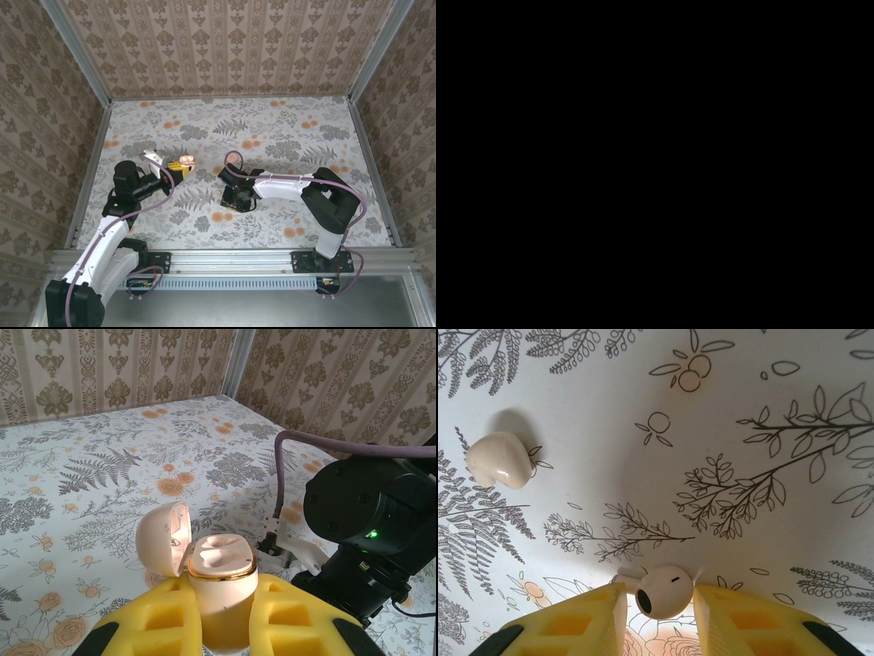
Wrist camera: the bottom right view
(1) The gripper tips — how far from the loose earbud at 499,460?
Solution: About 67 mm.
